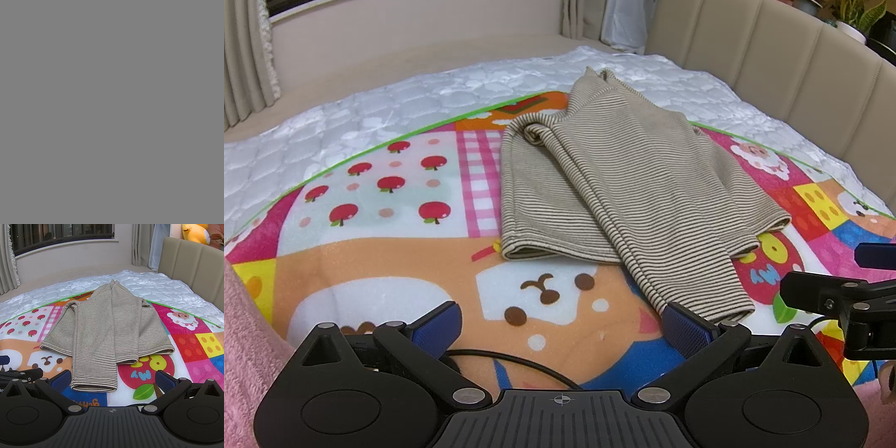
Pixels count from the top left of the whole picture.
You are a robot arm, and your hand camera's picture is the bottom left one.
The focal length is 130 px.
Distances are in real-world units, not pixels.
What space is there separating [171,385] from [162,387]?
1.8 centimetres

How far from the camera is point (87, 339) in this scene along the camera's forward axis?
0.30 metres

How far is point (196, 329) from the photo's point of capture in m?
0.36

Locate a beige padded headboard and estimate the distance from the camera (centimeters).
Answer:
(205,275), 53.0 centimeters

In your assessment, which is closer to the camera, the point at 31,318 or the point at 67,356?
the point at 67,356

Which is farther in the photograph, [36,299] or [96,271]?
[96,271]

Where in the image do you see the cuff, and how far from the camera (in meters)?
(93, 385), 0.220 meters

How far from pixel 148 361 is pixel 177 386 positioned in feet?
0.69

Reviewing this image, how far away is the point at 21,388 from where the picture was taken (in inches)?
2.43

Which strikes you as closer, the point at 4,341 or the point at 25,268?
the point at 4,341

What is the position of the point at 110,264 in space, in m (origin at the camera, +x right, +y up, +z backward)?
(-0.020, 0.925, -1.490)

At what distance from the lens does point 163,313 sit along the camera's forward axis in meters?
0.42

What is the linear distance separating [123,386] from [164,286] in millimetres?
624

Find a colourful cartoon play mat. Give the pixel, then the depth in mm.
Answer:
(197, 358), 278 mm

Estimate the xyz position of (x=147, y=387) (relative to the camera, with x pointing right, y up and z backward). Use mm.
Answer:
(68, -100, -230)

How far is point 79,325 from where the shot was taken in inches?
13.18

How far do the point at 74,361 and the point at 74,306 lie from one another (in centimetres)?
20.2

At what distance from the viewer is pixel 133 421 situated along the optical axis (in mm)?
45

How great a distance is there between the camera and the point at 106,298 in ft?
1.30

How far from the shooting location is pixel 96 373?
0.24 m

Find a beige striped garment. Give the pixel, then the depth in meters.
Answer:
(107,334), 0.305 meters

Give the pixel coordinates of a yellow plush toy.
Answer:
[193, 232]

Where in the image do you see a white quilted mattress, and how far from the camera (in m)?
(162,284), 0.663 m
